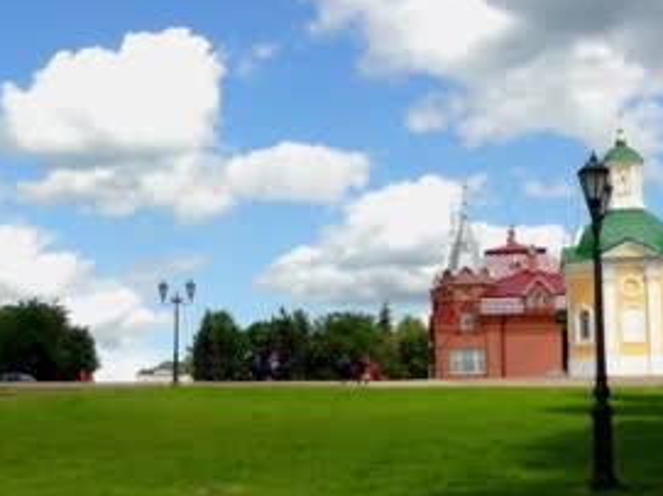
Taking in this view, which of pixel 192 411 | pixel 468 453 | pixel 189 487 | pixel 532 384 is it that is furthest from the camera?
pixel 532 384

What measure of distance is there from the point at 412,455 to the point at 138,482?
489 cm

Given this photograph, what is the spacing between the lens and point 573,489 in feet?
51.4

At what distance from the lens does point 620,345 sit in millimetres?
77362

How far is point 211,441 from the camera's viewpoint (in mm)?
23613

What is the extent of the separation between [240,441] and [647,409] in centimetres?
1559

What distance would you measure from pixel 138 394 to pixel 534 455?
23.8 metres

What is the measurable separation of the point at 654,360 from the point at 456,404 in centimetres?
4371

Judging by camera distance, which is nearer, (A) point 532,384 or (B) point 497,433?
(B) point 497,433

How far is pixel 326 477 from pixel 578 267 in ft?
208

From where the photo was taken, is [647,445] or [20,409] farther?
[20,409]

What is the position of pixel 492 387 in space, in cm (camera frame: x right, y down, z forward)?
(652, 571, 5332)

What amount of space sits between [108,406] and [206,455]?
15.2 metres

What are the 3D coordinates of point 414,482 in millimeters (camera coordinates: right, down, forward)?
(1029, 2939, 16175)

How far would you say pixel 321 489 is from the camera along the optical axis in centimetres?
1559

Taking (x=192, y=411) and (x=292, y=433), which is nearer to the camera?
(x=292, y=433)

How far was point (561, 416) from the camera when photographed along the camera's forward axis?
100ft

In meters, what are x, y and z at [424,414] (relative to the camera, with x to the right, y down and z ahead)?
(2.22, 4.03, 31.38)

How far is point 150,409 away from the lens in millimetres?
34283

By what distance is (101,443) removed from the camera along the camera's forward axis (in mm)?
23406

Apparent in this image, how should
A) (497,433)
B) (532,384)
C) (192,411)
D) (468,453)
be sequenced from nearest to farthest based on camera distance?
(468,453) < (497,433) < (192,411) < (532,384)

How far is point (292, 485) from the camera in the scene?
1622cm

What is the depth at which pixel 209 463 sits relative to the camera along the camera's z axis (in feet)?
63.2
